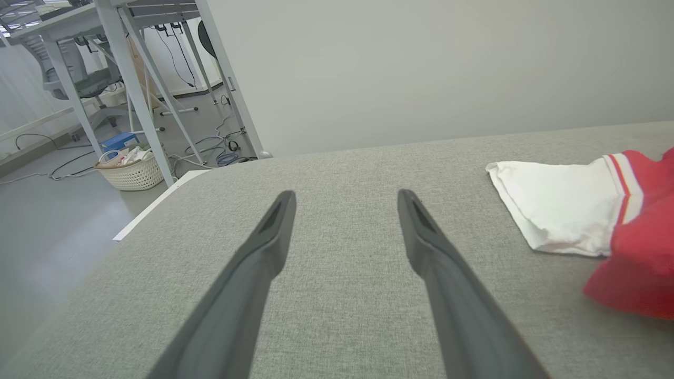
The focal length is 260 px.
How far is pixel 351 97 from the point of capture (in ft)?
1.943

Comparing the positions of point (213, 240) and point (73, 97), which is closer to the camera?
point (213, 240)

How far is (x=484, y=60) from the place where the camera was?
19.40 inches

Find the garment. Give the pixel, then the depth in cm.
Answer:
(558,216), 21.4 cm

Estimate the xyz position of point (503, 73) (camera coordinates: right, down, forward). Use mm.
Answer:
(334, -216, 499)

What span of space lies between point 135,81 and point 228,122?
101.8 centimetres

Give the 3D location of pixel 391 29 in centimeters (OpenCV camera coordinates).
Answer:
(10.9, -29.8, 49.4)

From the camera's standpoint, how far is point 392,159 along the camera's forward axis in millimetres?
352

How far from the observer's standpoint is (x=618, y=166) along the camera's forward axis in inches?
9.93

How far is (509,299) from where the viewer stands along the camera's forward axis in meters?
0.170

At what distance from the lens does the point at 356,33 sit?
51.1 centimetres

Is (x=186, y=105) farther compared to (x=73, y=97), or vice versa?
(x=186, y=105)

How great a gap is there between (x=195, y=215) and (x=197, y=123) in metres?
1.912

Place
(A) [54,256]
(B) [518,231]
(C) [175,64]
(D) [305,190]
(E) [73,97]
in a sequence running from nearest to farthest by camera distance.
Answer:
(B) [518,231] < (D) [305,190] < (A) [54,256] < (E) [73,97] < (C) [175,64]

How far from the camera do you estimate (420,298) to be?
0.600 feet

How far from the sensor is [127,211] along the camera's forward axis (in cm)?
109.7

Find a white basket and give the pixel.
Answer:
[132,170]

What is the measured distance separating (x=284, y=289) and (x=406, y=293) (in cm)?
9.7

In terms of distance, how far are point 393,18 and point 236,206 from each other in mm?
446
